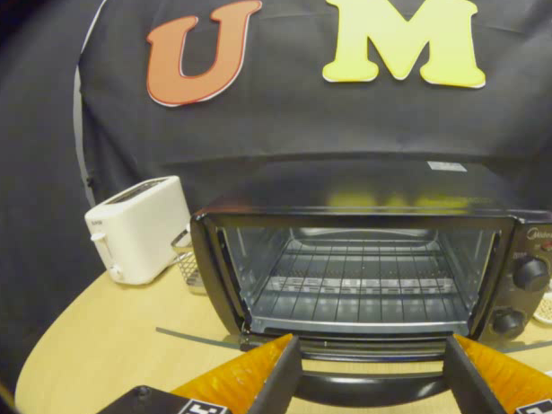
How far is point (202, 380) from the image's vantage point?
0.319ft

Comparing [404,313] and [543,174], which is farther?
[543,174]

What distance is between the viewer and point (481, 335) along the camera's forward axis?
0.216 m

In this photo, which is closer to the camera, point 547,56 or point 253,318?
point 253,318

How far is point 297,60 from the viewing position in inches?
21.77

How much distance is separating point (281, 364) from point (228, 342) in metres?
0.261

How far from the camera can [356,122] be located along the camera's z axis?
0.565m

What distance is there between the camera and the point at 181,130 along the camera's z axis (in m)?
0.656

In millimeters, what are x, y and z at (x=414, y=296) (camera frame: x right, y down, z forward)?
(160, 124, 300)

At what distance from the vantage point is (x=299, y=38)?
0.535 meters

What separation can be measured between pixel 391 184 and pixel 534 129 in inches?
19.78

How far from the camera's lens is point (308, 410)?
22.0 cm

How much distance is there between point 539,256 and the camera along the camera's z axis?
0.542ft

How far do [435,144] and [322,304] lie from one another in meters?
0.451

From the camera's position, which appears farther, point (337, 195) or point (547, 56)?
point (547, 56)

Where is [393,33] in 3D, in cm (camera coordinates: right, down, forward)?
(20.5, -44.0, 48.0)

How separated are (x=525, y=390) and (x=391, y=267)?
326mm
